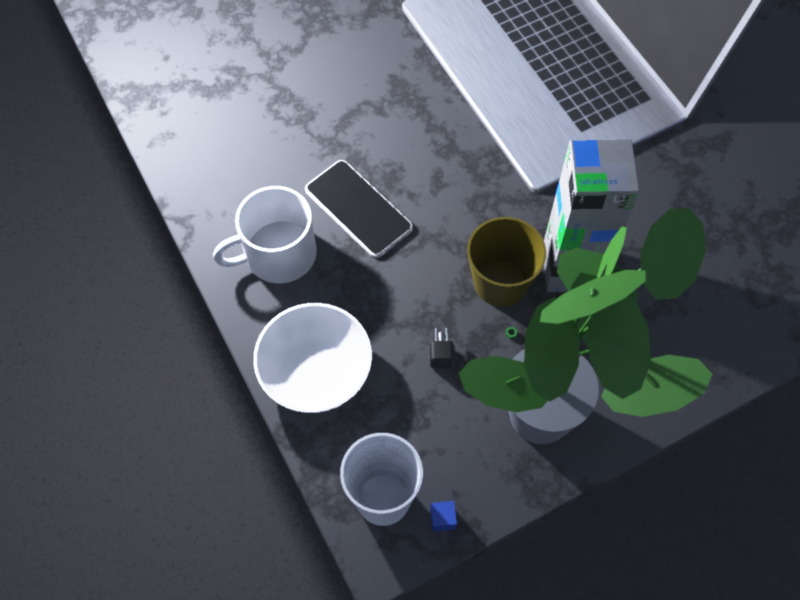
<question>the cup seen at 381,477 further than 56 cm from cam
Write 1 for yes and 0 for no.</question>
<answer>1</answer>
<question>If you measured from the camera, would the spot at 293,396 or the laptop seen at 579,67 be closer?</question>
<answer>spot at 293,396</answer>
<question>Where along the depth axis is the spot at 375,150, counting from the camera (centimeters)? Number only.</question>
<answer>131.1</answer>
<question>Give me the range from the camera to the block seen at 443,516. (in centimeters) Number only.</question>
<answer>107.3</answer>
